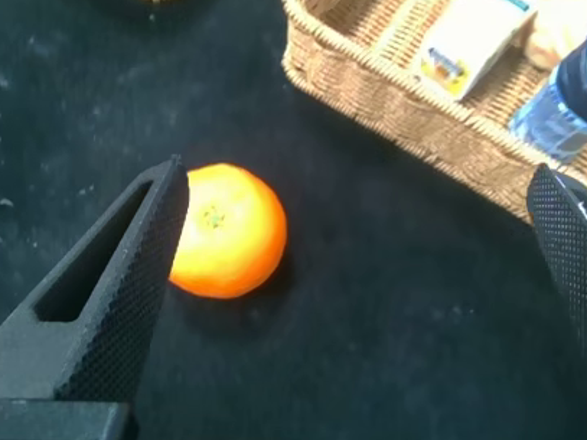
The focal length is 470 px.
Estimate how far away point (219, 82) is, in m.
0.328
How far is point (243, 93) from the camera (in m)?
0.327
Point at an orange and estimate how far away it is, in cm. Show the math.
Position in the image: (234, 231)
Endpoints: (220, 298), (244, 168)
Size in pixels = √((244 − 220)² + (298 − 168)²) = 132 px
Actual size ≈ 7.0 cm
Distance from the camera = focal length × actual size ÷ size in pixels = 470 × 7.0 ÷ 132 = 24.9 cm
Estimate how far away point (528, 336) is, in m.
0.284
